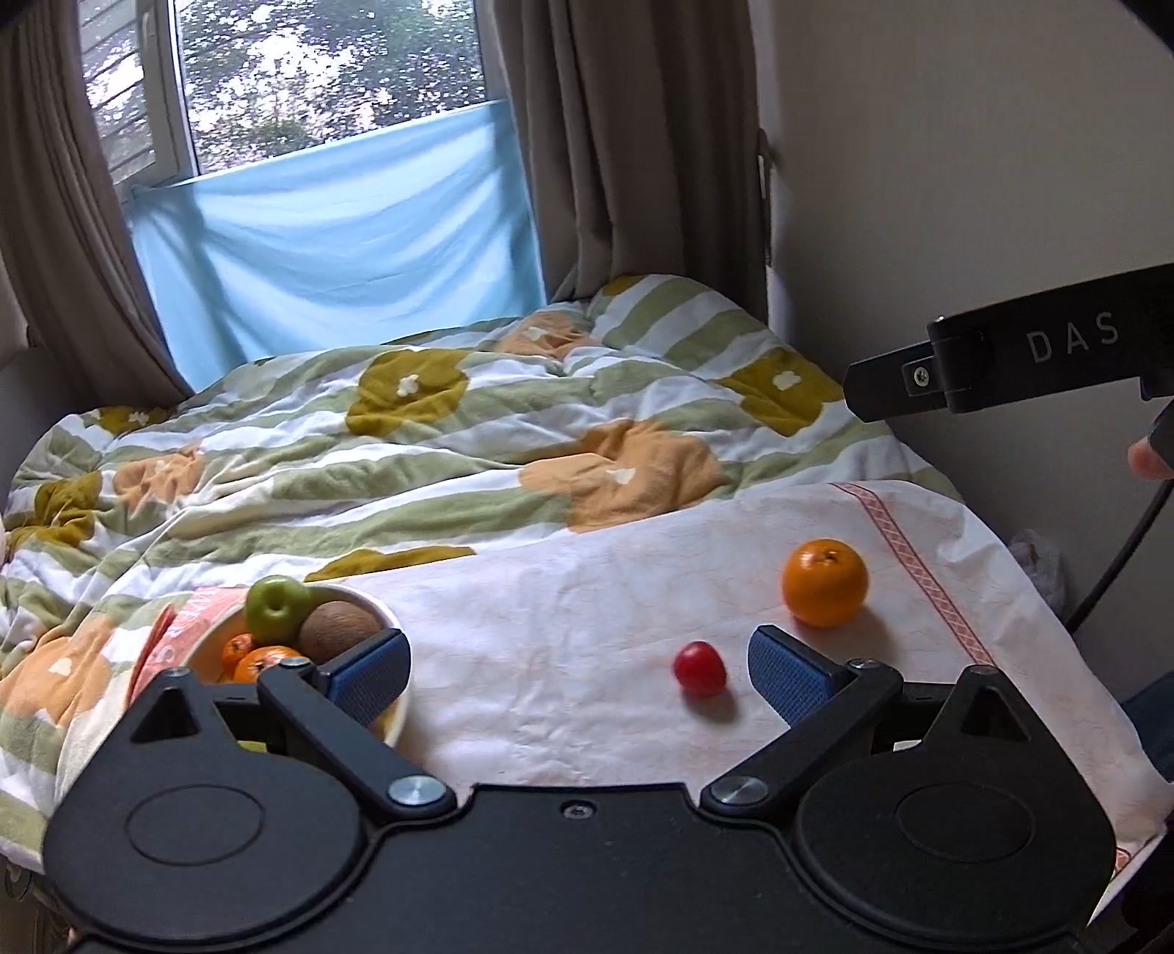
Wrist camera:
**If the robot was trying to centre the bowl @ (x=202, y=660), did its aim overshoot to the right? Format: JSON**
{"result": "yes"}

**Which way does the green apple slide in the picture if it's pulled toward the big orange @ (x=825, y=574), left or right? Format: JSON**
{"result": "right"}

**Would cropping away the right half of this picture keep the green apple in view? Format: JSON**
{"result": "yes"}

